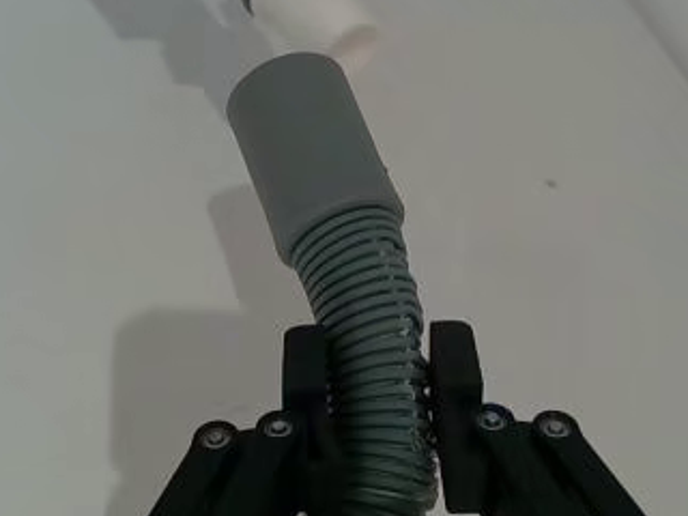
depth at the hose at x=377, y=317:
16.7 centimeters
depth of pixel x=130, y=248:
29.8 centimeters
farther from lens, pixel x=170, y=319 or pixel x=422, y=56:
pixel x=422, y=56
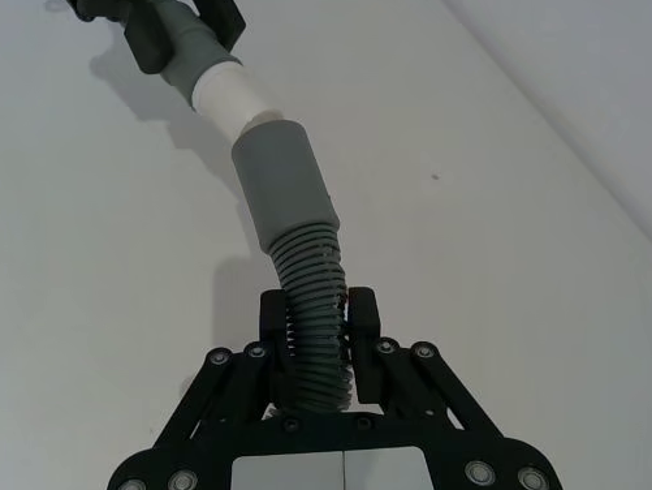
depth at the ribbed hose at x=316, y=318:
16.6 centimeters
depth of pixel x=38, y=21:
33.9 centimeters
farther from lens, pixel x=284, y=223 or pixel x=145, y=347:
pixel x=145, y=347
